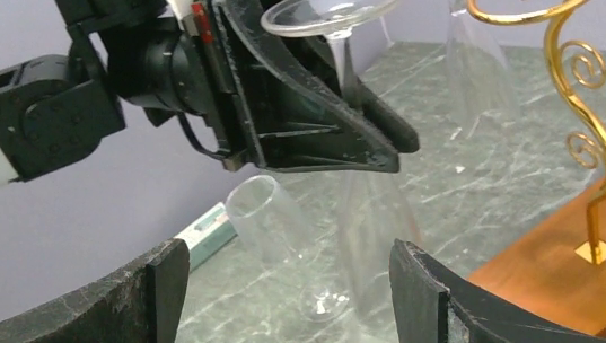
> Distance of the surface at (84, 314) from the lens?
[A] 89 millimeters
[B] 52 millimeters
A
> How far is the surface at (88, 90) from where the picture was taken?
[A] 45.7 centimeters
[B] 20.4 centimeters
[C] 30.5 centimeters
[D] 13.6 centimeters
C
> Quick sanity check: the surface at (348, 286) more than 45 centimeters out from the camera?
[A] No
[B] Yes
B
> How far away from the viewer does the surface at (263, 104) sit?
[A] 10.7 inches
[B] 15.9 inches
A
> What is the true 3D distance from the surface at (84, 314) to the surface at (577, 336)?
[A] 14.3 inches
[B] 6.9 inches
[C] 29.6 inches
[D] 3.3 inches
D
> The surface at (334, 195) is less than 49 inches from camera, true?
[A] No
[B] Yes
B
